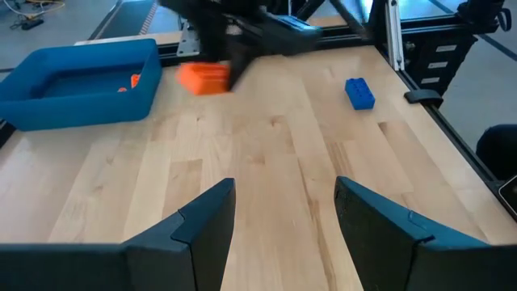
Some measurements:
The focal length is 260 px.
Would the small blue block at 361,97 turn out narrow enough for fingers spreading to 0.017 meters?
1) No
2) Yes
1)
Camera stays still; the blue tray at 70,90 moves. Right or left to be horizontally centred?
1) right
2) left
1)
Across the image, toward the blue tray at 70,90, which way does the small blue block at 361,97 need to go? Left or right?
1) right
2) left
2)
